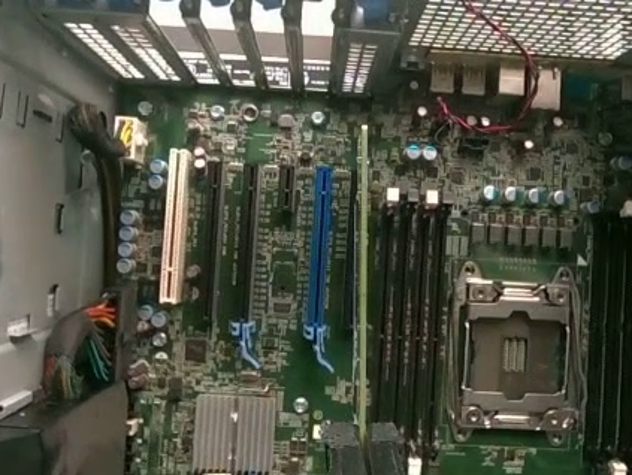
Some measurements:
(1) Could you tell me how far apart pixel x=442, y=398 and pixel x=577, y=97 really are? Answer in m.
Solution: Looks like 0.192 m.
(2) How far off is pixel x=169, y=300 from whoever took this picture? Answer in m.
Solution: Pixel x=169, y=300 sits about 0.324 m away.
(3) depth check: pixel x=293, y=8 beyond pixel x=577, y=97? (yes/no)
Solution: No.
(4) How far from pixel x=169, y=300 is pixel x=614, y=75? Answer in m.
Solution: My estimate is 0.277 m.
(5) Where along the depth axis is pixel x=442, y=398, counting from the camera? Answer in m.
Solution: About 0.337 m from the camera.
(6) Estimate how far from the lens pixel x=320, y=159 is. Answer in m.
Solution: Estimated at 0.340 m.
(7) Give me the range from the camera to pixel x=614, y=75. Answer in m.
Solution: 0.321 m from the camera.
